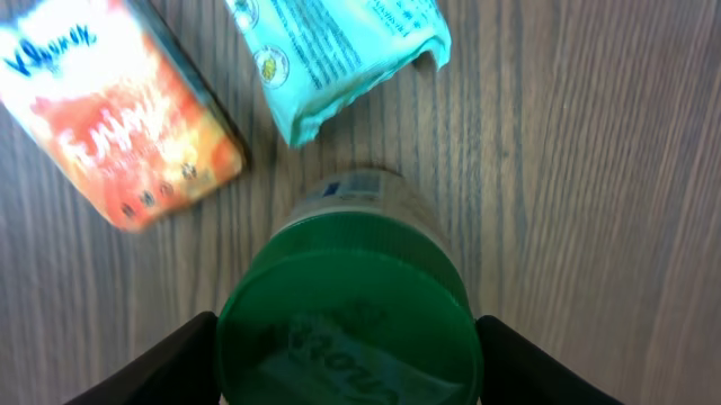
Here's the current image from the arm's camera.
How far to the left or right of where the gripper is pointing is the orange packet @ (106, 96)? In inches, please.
Left 3.4in
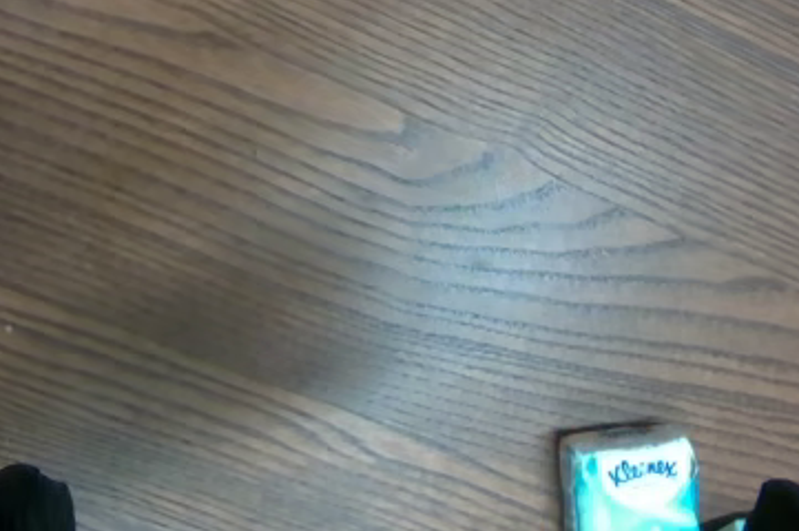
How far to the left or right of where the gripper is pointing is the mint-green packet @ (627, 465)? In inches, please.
Right 3.5in
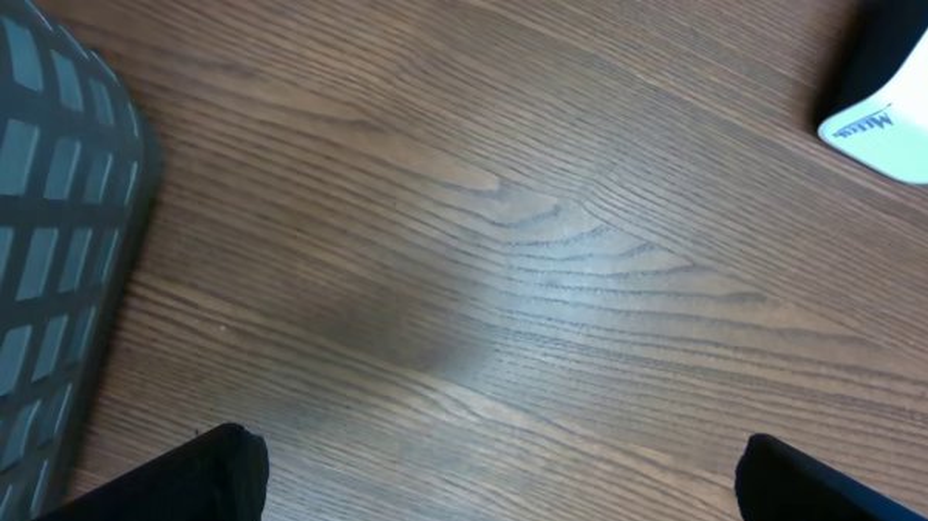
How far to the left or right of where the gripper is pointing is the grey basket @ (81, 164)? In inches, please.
Left 6.1in
